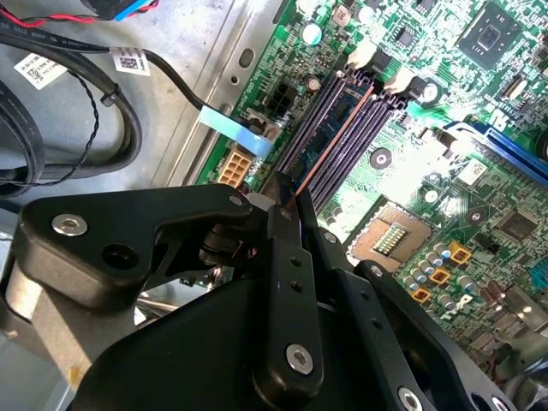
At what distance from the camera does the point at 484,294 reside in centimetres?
23.3

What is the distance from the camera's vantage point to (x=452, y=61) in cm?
16.1

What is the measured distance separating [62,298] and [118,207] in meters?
0.023

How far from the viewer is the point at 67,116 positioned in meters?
0.175

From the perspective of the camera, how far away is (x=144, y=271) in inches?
2.69

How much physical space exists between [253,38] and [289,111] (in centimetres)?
3.9

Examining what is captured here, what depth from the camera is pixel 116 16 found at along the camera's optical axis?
0.119 meters

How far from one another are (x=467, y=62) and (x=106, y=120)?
0.603 feet

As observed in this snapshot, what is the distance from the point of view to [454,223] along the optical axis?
0.206 m

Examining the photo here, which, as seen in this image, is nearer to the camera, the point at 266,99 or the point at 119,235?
the point at 119,235

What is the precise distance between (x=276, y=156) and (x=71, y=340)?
0.132 m

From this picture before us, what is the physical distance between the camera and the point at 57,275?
2.52 inches

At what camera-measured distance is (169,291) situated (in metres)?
0.230

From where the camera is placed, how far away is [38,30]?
13.1cm

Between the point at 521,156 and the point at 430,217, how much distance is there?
0.055 metres

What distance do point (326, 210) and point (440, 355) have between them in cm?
11.6

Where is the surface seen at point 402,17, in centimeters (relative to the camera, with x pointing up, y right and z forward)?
(8.4, 5.8, 15.0)

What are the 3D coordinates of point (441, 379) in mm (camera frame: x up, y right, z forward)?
(-43, 41, 82)

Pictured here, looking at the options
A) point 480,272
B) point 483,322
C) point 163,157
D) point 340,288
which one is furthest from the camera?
point 483,322

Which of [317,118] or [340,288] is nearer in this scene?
[340,288]

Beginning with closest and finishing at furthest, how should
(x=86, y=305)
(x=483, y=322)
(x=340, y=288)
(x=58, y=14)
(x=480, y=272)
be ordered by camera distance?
(x=86, y=305) → (x=340, y=288) → (x=58, y=14) → (x=480, y=272) → (x=483, y=322)

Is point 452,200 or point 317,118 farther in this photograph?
point 452,200

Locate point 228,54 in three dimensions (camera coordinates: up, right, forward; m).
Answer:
(0.074, -0.022, 0.165)
